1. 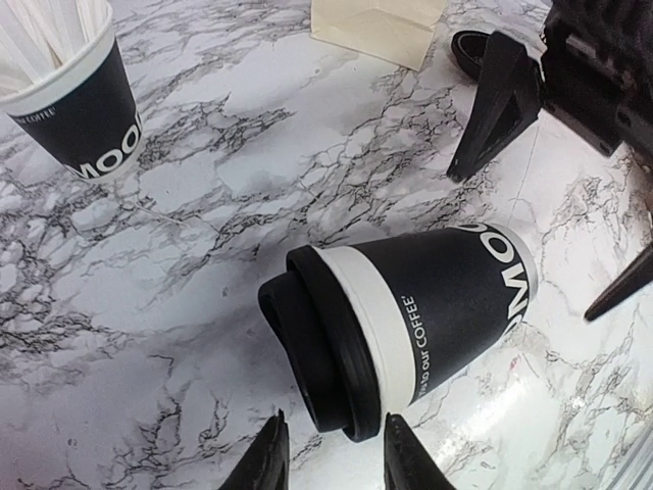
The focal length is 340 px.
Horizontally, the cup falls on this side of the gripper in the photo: left
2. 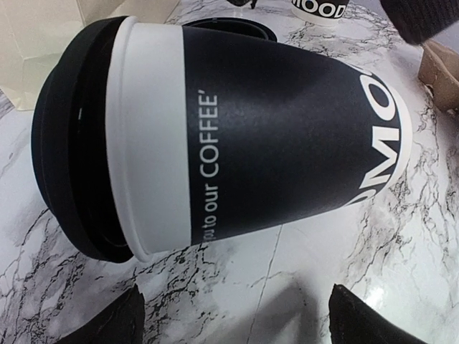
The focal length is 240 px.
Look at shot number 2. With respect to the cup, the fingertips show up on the left side of the frame.
